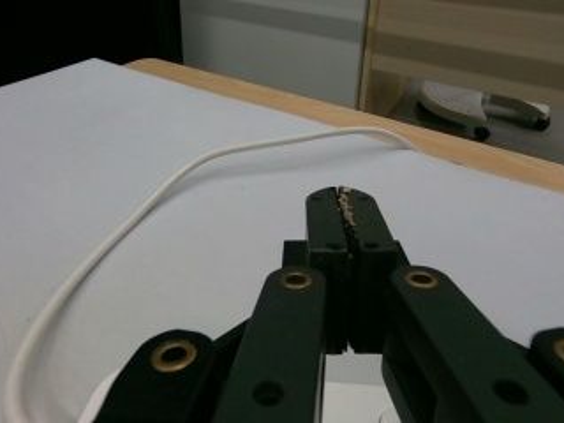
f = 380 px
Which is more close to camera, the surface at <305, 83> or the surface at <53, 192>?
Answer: the surface at <53, 192>
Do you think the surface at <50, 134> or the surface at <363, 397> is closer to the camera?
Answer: the surface at <363, 397>
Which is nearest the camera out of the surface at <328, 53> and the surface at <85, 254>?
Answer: the surface at <85, 254>
